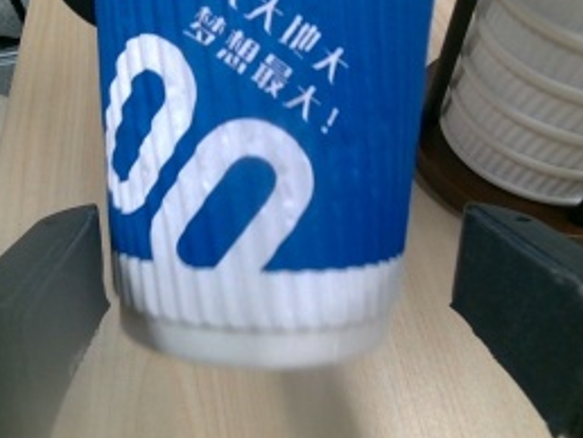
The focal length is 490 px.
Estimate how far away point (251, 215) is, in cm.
7.8
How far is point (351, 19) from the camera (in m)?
0.07
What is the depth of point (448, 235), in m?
0.18
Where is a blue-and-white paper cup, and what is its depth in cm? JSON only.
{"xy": [265, 25], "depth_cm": 7.3}
